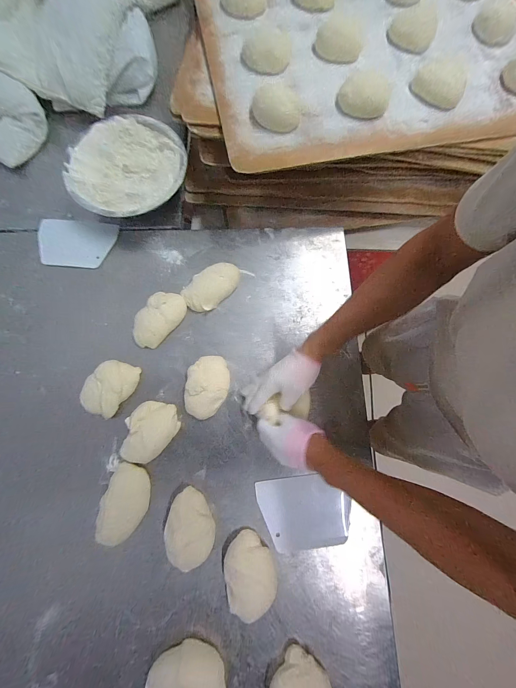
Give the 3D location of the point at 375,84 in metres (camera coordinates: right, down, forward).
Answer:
(0.262, -0.580, 0.564)

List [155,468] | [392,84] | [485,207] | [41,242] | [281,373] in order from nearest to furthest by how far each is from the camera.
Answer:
1. [485,207]
2. [281,373]
3. [155,468]
4. [392,84]
5. [41,242]

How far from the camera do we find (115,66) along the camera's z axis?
2.243ft

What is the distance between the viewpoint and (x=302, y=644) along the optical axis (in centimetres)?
44.9

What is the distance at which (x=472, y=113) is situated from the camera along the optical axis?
0.56 meters

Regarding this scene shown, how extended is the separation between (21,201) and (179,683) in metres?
1.08

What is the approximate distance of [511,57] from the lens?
1.908ft

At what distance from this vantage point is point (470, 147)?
1.814 ft

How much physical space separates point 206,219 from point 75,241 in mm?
335

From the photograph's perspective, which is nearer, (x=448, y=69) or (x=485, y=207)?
(x=485, y=207)

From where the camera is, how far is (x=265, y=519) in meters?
0.49

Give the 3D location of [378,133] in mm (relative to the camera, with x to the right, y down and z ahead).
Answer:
(258, -450, 541)

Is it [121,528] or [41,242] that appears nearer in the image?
[121,528]

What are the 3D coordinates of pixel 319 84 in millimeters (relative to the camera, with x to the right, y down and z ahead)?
(137, -576, 561)

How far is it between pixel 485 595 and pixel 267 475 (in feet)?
1.07

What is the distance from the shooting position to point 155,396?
0.55 m

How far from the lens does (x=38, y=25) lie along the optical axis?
2.254 ft

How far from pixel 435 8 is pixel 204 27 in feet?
1.88

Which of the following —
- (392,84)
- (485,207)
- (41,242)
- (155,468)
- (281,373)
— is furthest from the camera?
(41,242)

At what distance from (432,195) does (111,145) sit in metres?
0.84

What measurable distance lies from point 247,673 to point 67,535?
0.40 metres

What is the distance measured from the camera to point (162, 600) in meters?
0.46
